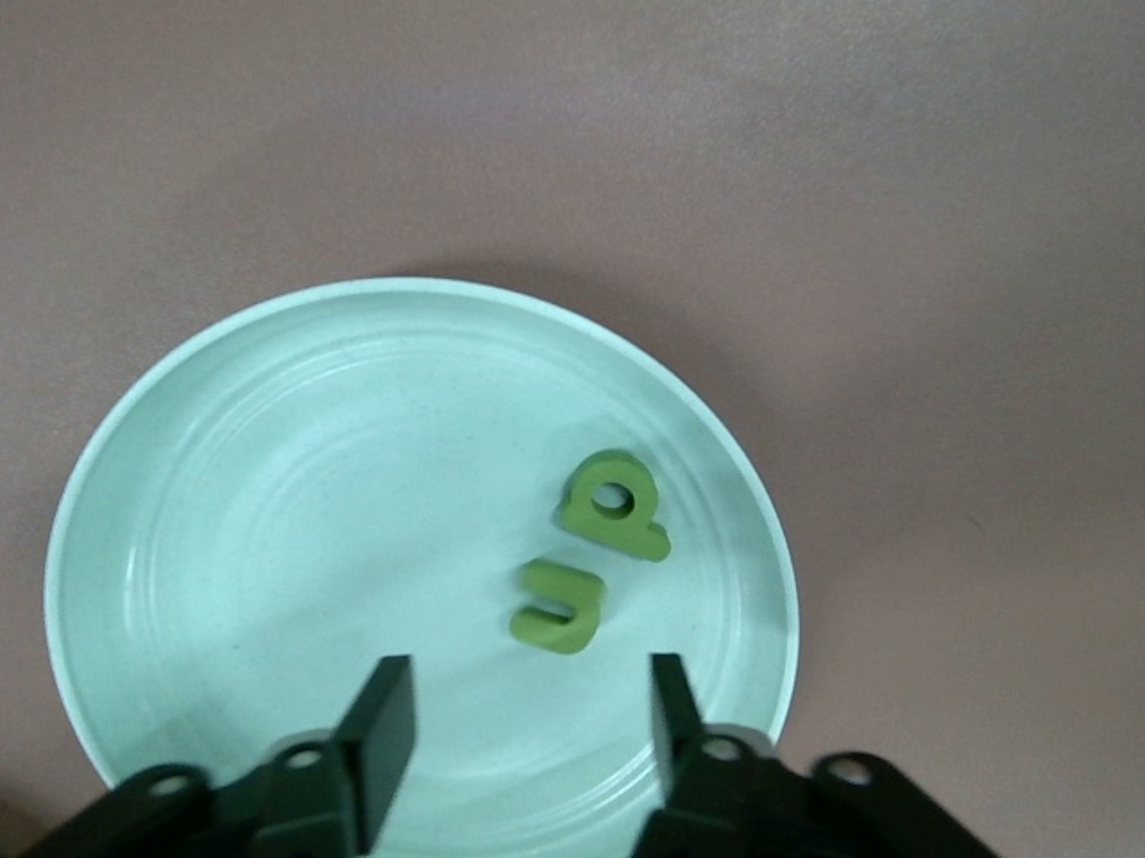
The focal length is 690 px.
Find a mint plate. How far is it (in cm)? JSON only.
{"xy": [215, 535], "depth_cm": 19.9}
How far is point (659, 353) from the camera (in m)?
0.20
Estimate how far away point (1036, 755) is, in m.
0.23
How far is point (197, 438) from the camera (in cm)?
18.7
